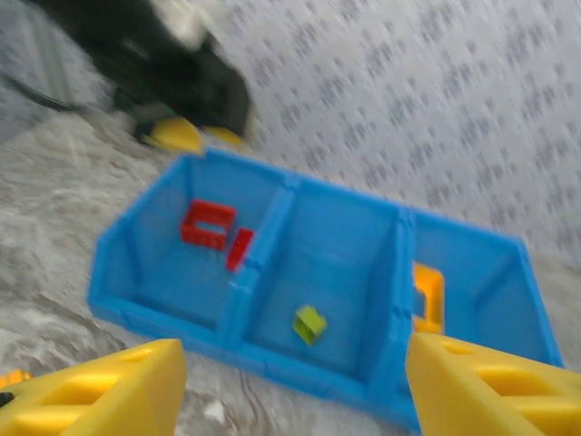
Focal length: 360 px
<question>What's the camera's distance to point [426, 375] in cm? Round it.</question>
<answer>Estimated at 8 cm.</answer>
<question>Depth reading at point [158, 77] in cm? Round it.</question>
<answer>That's 25 cm.</answer>
<question>How far from the camera would you say point [417, 266] is in cm? Round it.</question>
<answer>It's roughly 49 cm from the lens.</answer>
